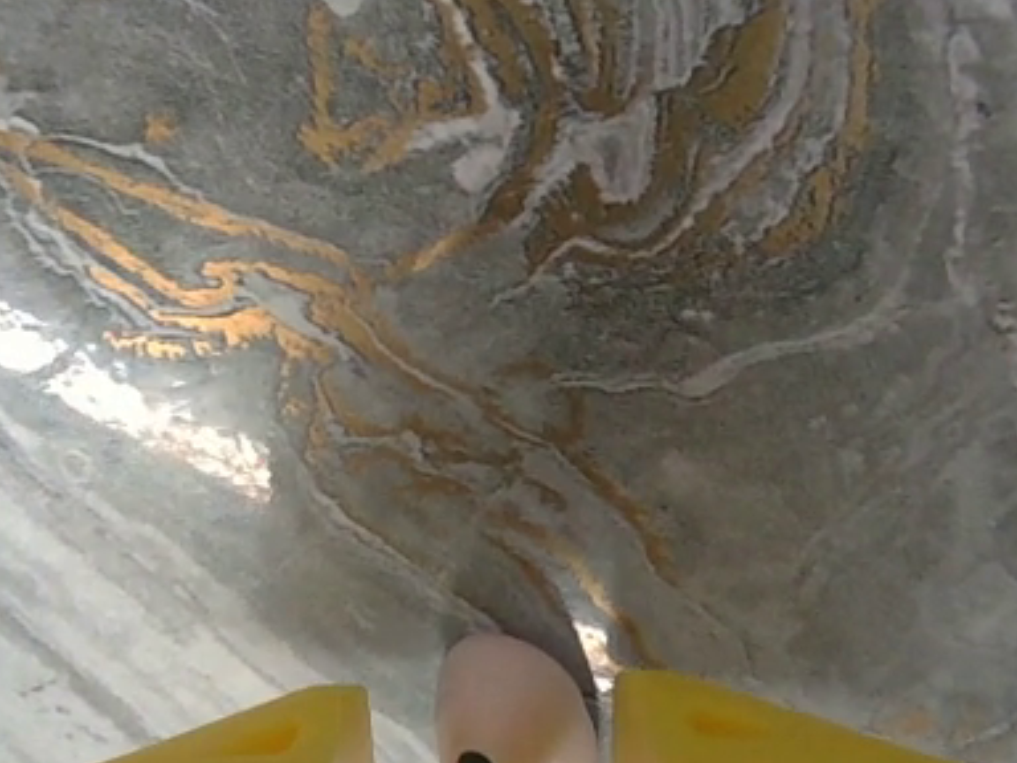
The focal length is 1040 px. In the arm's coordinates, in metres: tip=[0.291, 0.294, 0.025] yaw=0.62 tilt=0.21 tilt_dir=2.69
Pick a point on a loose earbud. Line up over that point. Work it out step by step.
Loose earbud: at (509, 737)
Where the gripper would land: (491, 724)
Offset right in the image ≈ 0.002 m
Offset up in the image ≈ 0.000 m
Image right, in the arm's axes = (cos(yaw), sin(yaw)) = (cos(0.62), sin(0.62)) = (0.814, 0.581)
Image up, in the arm's axes = (-sin(yaw), cos(yaw)) = (-0.581, 0.814)
Move = offset right × image right + offset up × image up = 0.002 × (0.814, 0.581) + 0.000 × (-0.581, 0.814) = (0.002, 0.001) m
New position = tip + move = (0.291, 0.294) + (0.002, 0.001) = (0.293, 0.295) m
Distance to move = √(0.002² + 0.001²) = 0.002 m
Lined up to begin with (within 0.02 m)? 0.002 < 0.02, so yes
